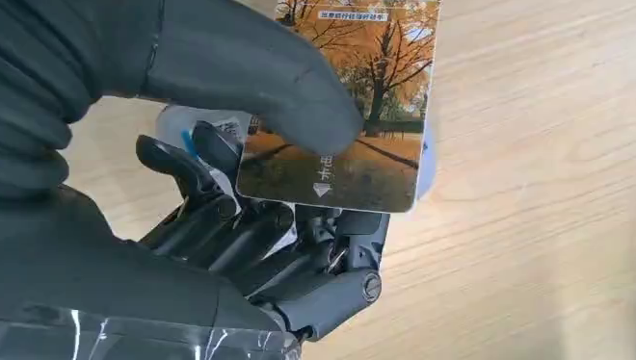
1. how far apart the surface at (516, 48) and the surface at (596, 127)
(Unit: inches) Digits only.
3.6
2. In this picture, how far from the camera is the surface at (522, 103)? (Unit: inches) Digits only.
9.8
3. camera distance: the surface at (566, 320) less than the surface at (516, 48)? Answer yes or no.
No.
4. Along the viewing direction, how far away is the surface at (528, 327)? (Unit: inches) Digits only.
12.7
5. What's the depth to the surface at (596, 127)? (Unit: inches) Digits only.
10.5
6. What's the as-the-crow-flies distance from the surface at (566, 320) to the surface at (528, 327)? (Unit: inches) Digits only.
1.2
